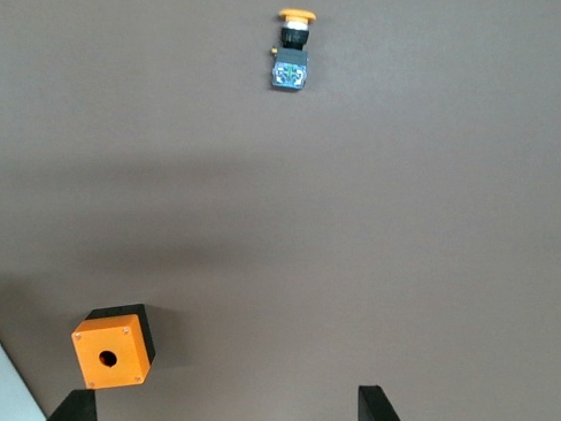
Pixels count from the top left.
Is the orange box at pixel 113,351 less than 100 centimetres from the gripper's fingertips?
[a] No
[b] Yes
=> [b]
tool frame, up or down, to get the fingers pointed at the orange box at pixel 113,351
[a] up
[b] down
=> [b]
